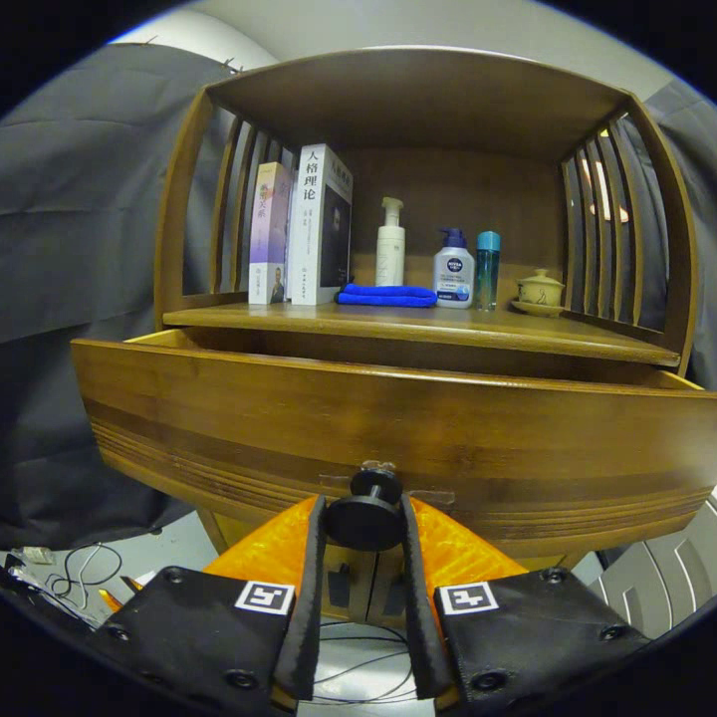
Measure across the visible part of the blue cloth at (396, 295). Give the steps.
Real span: about 13.7 cm
Endpoints: (339, 293), (435, 297)
Span in pixels = sqrt((435 - 339)^2 + (297 - 293)^2) = 96 px
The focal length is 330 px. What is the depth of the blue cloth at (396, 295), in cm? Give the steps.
Distance from the camera = focal length * real span / span in pixels = 330 * 13.7 / 96 = 47.1 cm
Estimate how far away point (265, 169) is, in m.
0.373
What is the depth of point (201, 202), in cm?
78.3
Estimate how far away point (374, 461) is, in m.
0.165
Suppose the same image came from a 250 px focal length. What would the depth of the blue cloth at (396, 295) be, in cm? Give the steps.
Distance from the camera = focal length * real span / span in pixels = 250 * 13.7 / 96 = 35.7 cm
